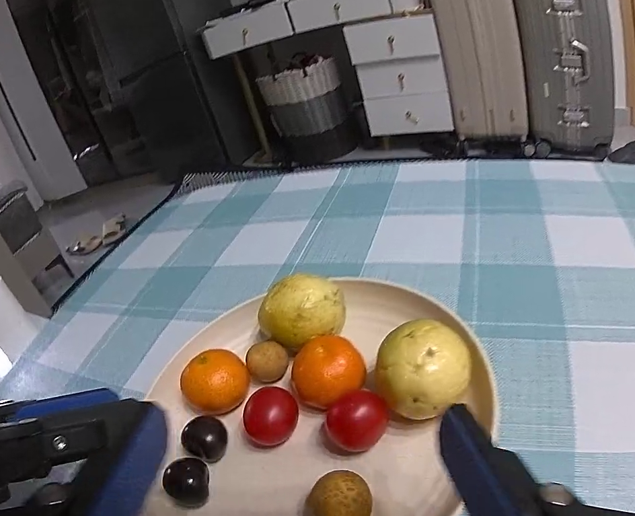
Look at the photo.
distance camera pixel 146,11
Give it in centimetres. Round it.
156
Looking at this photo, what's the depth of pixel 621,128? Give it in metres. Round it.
1.49
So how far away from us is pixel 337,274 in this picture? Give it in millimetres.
327
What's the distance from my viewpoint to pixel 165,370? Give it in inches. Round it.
10
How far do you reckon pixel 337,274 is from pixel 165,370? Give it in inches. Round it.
6
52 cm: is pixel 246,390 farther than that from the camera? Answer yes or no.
no
